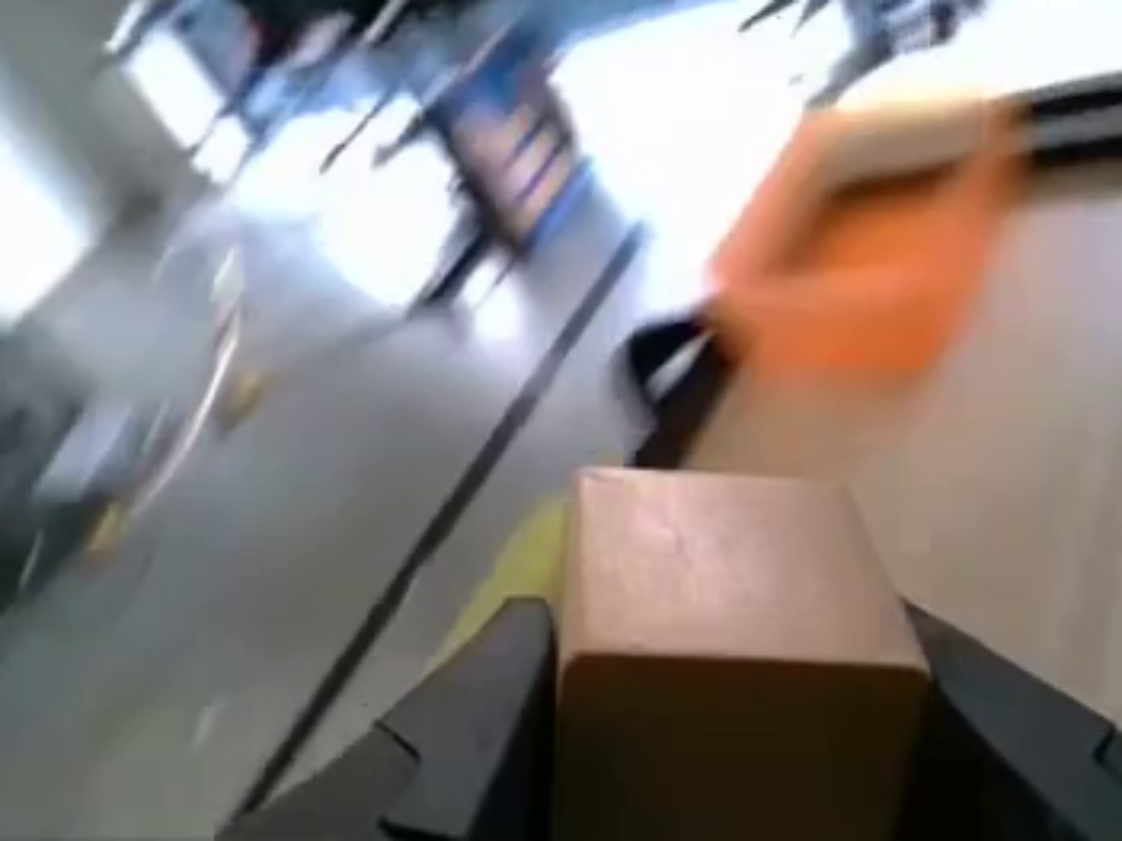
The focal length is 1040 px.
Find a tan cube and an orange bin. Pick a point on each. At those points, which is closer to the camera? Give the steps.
Tan cube: pixel (740, 650), depth ~ 8.1 cm
Orange bin: pixel (823, 292), depth ~ 51.4 cm
Comparison: 8.1 < 51.4
Closer: tan cube
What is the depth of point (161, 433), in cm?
322.2
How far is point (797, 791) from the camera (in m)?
0.086
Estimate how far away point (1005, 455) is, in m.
0.458
